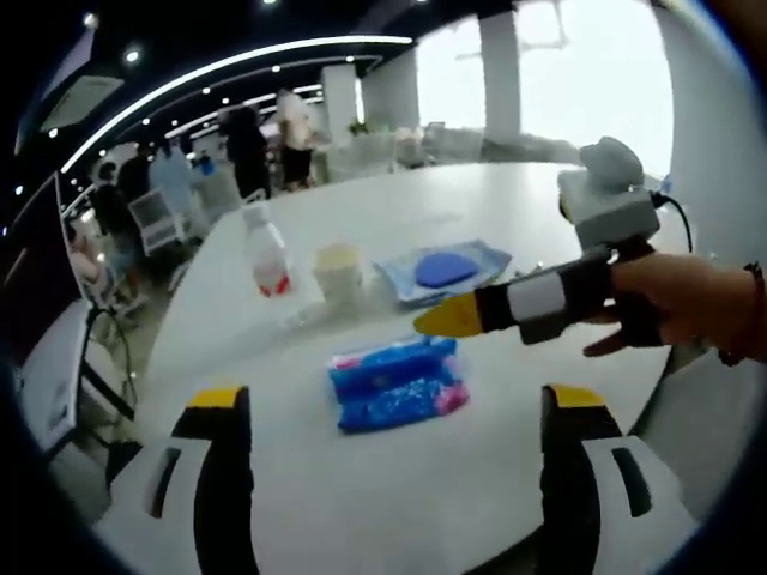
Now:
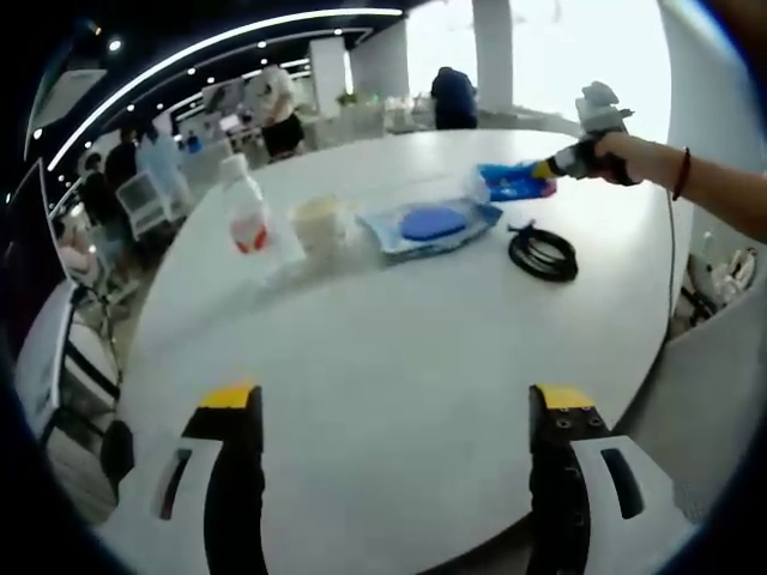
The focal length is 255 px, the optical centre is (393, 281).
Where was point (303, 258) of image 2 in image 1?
[322, 301]
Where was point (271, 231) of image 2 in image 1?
[292, 278]
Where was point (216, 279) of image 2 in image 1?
[234, 314]
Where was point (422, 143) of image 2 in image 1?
[434, 179]
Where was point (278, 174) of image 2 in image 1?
[293, 209]
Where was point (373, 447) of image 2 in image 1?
[389, 481]
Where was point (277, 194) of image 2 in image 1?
[292, 229]
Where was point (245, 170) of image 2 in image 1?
[267, 217]
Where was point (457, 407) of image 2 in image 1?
[465, 447]
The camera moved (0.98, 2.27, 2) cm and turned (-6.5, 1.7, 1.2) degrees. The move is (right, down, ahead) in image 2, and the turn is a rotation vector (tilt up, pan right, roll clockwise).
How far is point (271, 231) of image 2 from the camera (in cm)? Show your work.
Same point in image 1: (292, 278)
Lens distortion: too large to triangulate
Depth ≈ 27.1 cm
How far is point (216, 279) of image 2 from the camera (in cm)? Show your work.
Same point in image 1: (234, 314)
Lens distortion: too large to triangulate
Depth ≈ 33.9 cm
